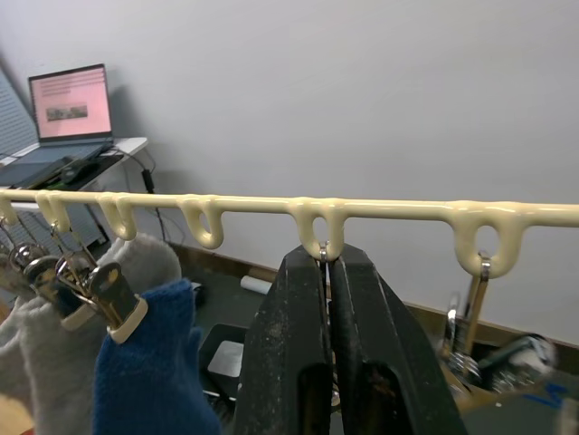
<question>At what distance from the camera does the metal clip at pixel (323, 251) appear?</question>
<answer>Around 8.8cm</answer>
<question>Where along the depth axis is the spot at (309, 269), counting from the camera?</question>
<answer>Around 8.1cm</answer>
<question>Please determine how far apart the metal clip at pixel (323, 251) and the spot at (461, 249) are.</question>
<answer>Around 3.3cm</answer>
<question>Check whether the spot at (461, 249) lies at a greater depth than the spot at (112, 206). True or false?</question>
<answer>False</answer>
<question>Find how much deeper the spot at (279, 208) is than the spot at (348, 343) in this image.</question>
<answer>Around 3.0cm</answer>
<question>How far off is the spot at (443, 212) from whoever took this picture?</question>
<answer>Around 8.1cm</answer>
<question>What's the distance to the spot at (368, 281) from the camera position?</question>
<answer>Around 7.6cm</answer>
